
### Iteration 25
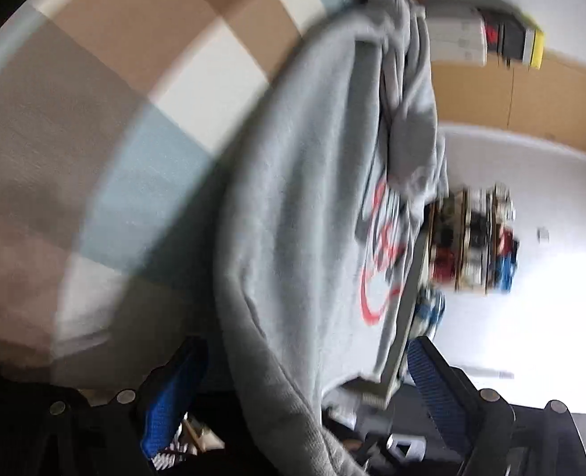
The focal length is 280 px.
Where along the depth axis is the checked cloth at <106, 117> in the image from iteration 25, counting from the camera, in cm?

6.4 cm

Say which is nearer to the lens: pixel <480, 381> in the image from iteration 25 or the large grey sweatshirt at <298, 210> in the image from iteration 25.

the large grey sweatshirt at <298, 210> in the image from iteration 25


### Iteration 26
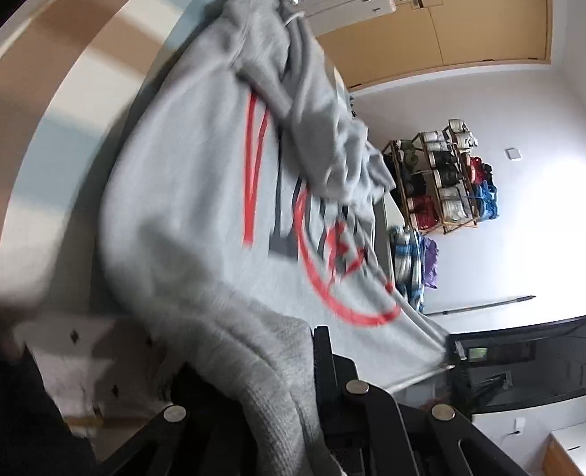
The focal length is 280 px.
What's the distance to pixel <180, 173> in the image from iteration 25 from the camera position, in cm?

9.4 cm

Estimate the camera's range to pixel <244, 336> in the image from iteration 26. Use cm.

8.0 cm

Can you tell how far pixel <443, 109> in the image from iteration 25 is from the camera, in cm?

190.3 cm

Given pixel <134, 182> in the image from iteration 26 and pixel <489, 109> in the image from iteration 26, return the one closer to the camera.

pixel <134, 182> in the image from iteration 26

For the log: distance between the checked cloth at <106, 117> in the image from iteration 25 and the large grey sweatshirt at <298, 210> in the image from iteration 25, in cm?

9.7 cm

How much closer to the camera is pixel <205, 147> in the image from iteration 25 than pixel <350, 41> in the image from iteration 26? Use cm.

158.8 cm

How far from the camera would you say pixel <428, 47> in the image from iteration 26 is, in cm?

161.9 cm

